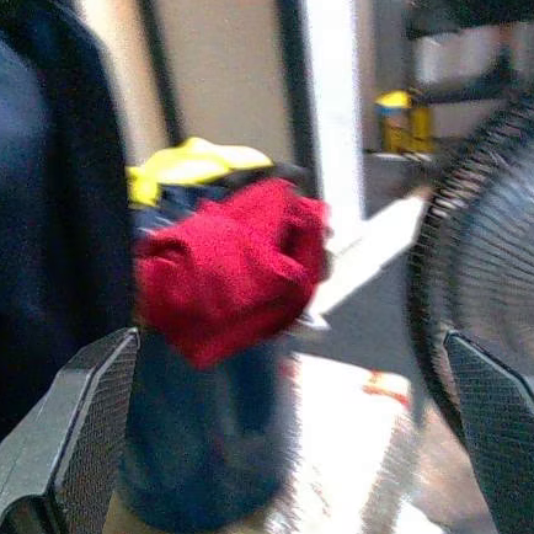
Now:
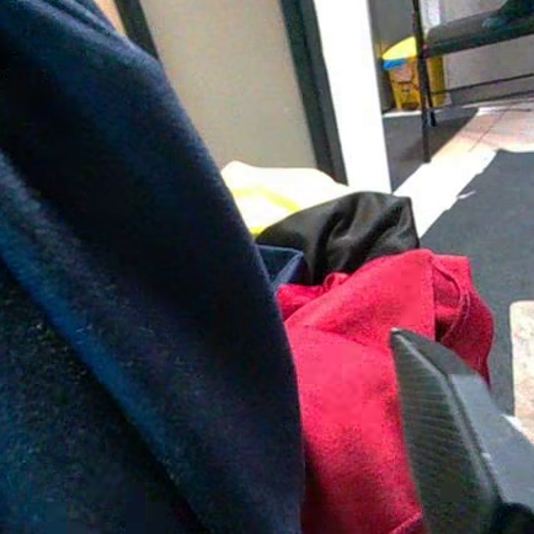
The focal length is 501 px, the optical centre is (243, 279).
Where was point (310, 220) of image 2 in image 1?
[239, 176]
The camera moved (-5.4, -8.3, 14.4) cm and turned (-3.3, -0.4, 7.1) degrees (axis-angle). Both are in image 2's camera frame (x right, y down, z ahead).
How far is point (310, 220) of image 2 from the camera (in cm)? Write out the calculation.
Match in image 1: (239, 176)
Lens distortion: small
Corrected for the turn = (239, 176) rotated by (3.3, 0.4, -7.1) degrees = (228, 147)
Disparity in x = 228 − 310 = -82 px
Pixels from centre = 228 − 243 = -15 px
Depth = (focal length × move right − pixels from centre × move ahead) / disparity = (501 × (-5.4) − (-15) × 14.4) / (-82) = (-2705.4 − (-216)) / (-82) = -2489.4 / (-82) = 30.4 cm
